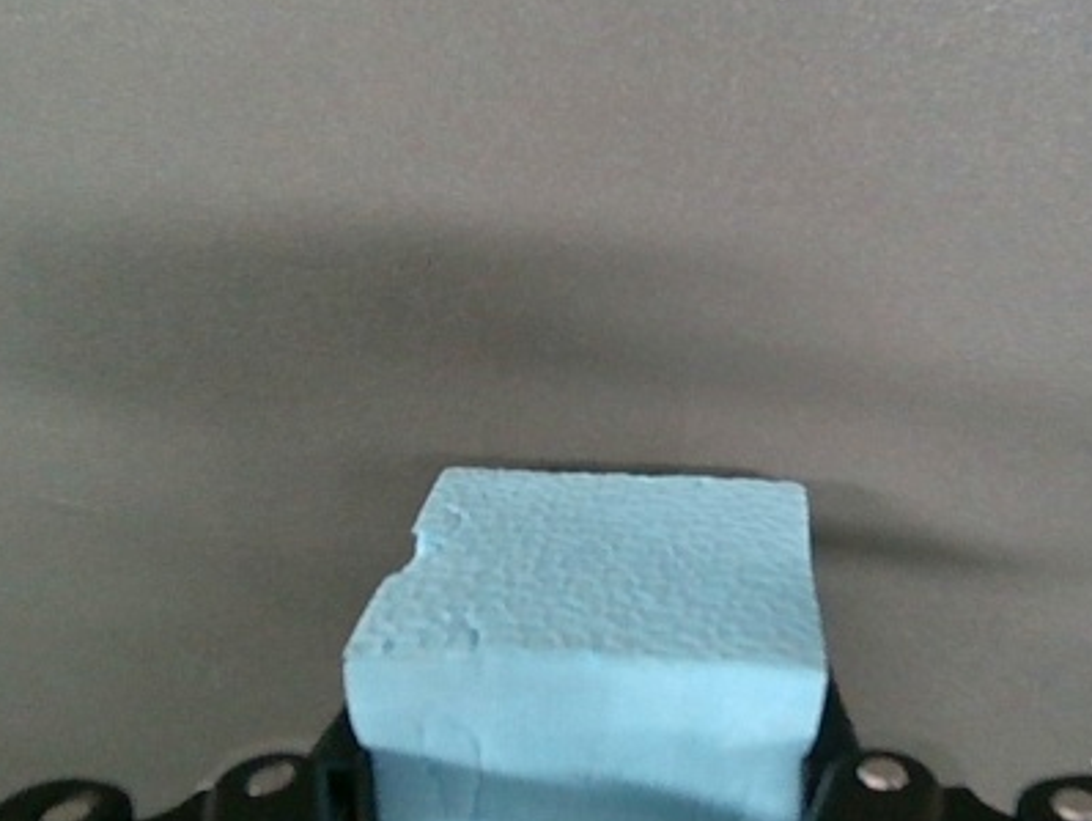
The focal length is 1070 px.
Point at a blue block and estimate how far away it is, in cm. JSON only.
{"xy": [585, 676], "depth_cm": 11.7}
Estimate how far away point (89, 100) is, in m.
0.176
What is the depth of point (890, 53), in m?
0.166
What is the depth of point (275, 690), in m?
0.197
